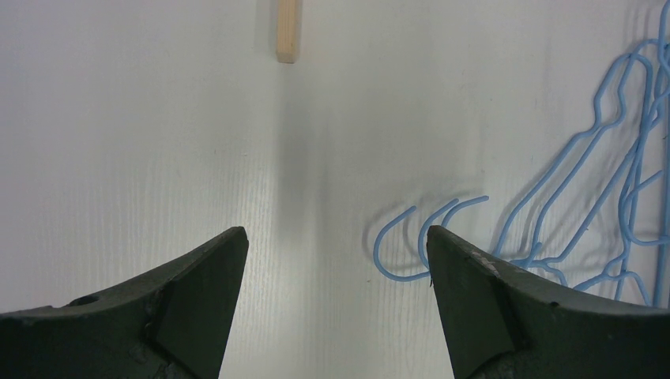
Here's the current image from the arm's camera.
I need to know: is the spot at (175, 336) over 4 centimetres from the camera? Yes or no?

yes

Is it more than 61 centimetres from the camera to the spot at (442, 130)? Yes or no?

no

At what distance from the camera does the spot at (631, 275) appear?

29 centimetres

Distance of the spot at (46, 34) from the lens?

25 centimetres

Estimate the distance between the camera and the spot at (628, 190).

29 centimetres

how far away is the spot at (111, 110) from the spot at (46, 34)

7 centimetres

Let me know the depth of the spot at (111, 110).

25 centimetres

